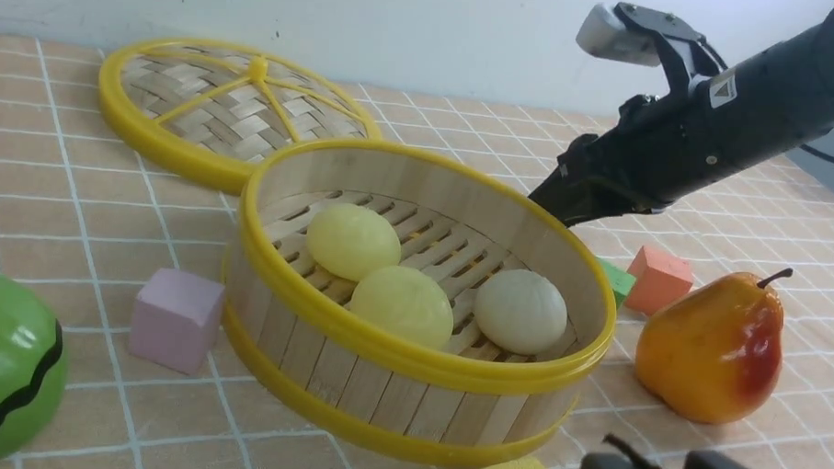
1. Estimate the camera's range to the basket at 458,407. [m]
0.392 m.
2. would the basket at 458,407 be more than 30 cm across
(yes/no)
No.
